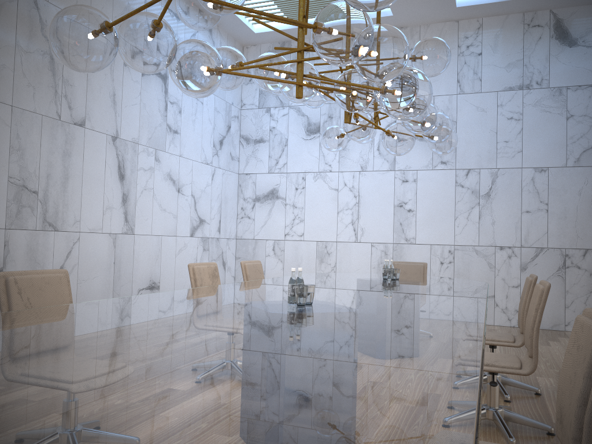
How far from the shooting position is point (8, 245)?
204 inches

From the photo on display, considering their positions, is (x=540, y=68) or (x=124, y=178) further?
(x=540, y=68)

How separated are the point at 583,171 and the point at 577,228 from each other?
87 cm

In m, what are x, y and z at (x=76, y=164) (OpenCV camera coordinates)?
(-2.58, -0.67, 6.01)

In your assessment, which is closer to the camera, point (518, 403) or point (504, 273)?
point (518, 403)

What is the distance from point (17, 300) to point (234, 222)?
22.9 ft

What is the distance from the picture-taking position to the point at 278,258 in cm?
948

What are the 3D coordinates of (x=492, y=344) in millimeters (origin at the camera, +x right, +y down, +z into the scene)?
(1610, 1000, 4194)

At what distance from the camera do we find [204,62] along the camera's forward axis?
260cm

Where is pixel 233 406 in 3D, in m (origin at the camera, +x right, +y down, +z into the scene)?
(-0.14, 0.40, 1.12)

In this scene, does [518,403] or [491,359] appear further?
[518,403]

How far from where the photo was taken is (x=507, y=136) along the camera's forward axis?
8187 millimetres

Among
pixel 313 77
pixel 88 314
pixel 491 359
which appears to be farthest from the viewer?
pixel 491 359

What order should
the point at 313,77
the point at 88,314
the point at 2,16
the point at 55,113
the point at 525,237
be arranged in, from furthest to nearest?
the point at 525,237
the point at 55,113
the point at 2,16
the point at 313,77
the point at 88,314

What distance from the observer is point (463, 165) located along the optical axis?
27.6ft

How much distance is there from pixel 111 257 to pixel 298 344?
17.5 ft

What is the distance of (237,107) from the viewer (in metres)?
9.78

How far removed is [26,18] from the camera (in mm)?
5352

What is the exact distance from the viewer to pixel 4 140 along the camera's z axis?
513cm

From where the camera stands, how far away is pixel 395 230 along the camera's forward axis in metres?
8.75

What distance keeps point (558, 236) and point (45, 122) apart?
7237 millimetres

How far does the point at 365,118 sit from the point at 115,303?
2420 millimetres

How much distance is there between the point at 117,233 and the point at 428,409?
20.3ft
